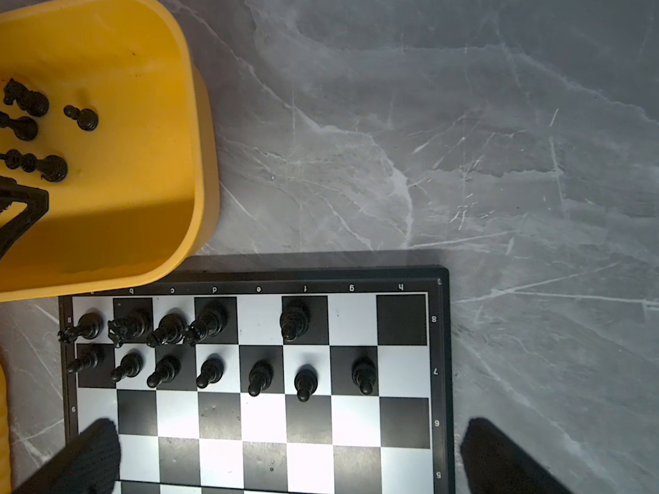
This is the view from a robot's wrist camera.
Q1. Would packing the black pawn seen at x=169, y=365 away shrink the tally of items right of the gripper in the camera's view?
A1. No

Q2. If only the black chessman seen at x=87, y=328 can be moved, which way, left or right, should it go in the camera image to line up with the gripper?
A2. Right

Q3. Is the right half of the image free of the black pawn?
A3. Yes

Q4. Which side of the image centre is crowded by the black chessman, left or right?
A4. Left

